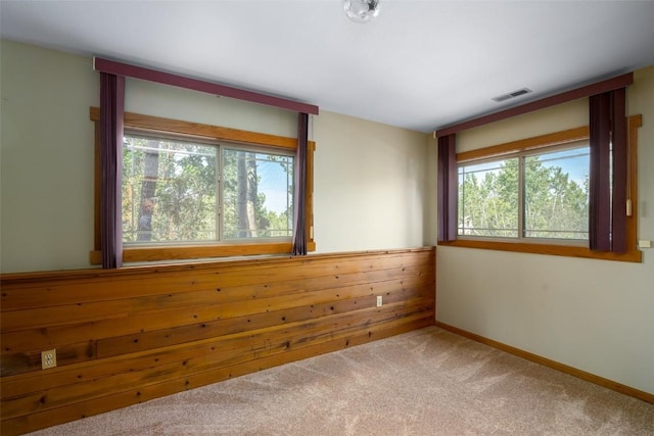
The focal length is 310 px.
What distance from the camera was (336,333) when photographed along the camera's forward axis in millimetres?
3324

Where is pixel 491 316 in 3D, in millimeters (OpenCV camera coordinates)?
(1840, 1100, 3471)

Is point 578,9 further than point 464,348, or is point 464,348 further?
point 464,348

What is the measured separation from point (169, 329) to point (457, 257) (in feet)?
10.6

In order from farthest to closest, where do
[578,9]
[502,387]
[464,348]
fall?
1. [464,348]
2. [502,387]
3. [578,9]

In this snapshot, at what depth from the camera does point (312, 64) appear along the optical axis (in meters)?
2.39

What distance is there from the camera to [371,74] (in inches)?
99.4

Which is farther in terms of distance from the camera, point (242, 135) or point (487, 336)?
point (487, 336)

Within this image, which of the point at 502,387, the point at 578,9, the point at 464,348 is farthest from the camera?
the point at 464,348

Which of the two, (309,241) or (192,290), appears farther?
(309,241)

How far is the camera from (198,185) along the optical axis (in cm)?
277

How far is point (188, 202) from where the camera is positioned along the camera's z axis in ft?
8.94

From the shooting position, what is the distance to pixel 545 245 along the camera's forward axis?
3.03 meters

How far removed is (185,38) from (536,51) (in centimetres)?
240

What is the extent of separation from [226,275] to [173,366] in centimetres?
81

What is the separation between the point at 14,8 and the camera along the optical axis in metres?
1.75

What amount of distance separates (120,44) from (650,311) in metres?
4.36

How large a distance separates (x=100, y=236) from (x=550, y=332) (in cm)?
400

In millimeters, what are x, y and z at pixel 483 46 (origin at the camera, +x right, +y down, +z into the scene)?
(1066, -1167, 2104)

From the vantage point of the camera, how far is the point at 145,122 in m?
2.46

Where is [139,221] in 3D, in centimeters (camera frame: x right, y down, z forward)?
(-153, 2, 252)

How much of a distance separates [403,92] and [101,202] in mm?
2657

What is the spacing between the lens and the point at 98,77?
2309mm
